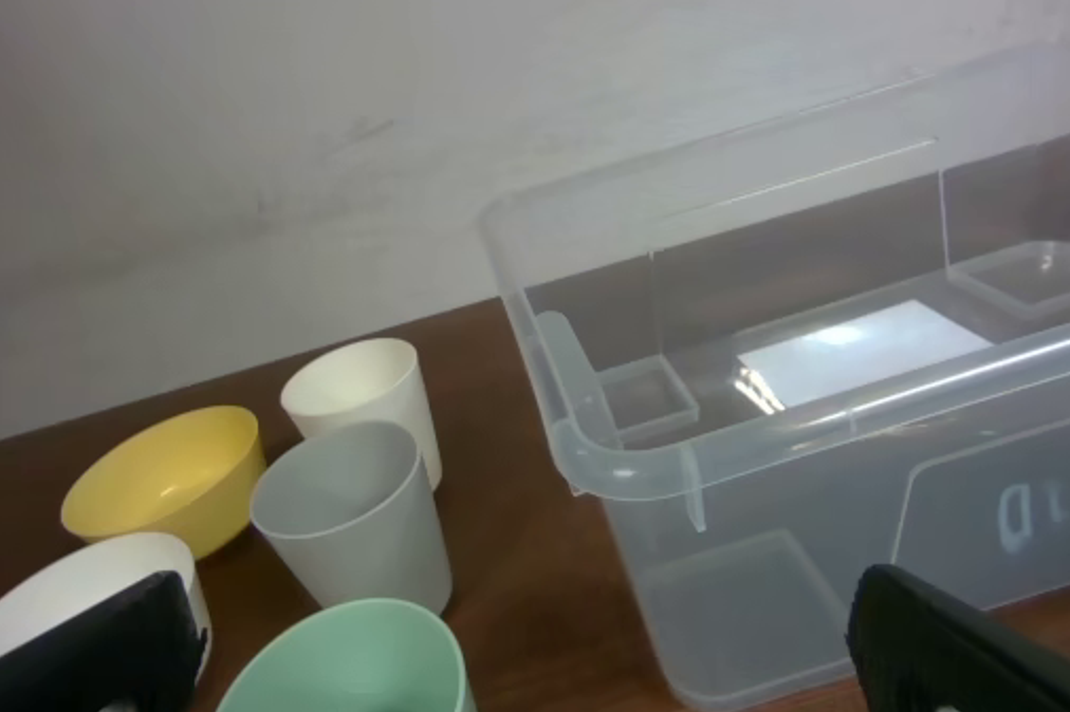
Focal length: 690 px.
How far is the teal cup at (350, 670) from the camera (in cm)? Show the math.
Physical size ≈ 7.0 cm
Endpoints: (244, 670), (464, 670)
Apparent size = 464 - 244 = 220 px
Depth = focal length * physical size / apparent size = 690 * 7.0 / 220 = 22.0 cm
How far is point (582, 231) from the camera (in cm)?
40.2
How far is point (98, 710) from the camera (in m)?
0.075
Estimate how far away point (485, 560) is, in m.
0.350
